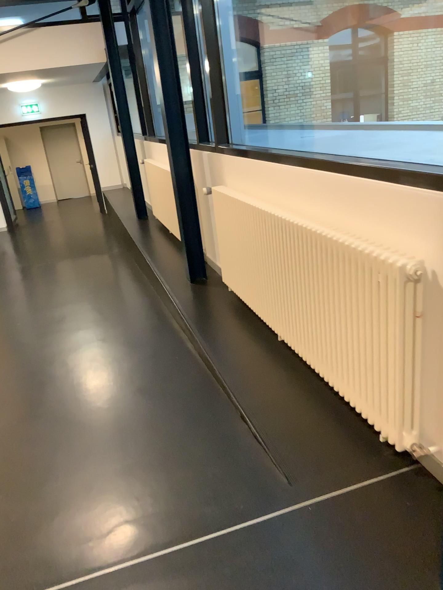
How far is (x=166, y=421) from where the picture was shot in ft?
8.05

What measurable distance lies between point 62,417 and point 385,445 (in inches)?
65.2

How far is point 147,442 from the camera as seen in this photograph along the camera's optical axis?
7.53 feet

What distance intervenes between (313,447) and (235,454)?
1.10ft

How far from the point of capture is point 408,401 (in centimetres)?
178

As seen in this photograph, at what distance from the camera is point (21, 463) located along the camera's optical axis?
229 cm

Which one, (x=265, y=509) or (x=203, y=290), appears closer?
(x=265, y=509)

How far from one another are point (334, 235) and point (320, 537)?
3.70ft

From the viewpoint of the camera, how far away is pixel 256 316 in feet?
11.0

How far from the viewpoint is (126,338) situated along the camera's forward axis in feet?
12.1

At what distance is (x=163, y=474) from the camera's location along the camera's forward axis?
205cm

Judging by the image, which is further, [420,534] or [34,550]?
[34,550]

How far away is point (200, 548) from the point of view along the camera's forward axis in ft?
5.43

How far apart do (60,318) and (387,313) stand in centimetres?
328

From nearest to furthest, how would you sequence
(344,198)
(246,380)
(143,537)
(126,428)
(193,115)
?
(143,537) → (344,198) → (126,428) → (246,380) → (193,115)

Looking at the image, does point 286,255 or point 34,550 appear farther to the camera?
point 286,255

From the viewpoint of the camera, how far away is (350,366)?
2068mm

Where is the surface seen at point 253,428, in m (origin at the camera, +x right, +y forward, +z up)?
(0.15, 2.24, -0.64)

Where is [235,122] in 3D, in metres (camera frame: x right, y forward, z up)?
(0.11, 3.69, 1.25)

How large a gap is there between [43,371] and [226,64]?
2548 millimetres

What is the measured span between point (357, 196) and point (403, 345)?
0.62m

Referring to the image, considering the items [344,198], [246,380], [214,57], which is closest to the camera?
[344,198]

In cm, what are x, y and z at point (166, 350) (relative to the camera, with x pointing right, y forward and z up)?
(-37, 337, -42)
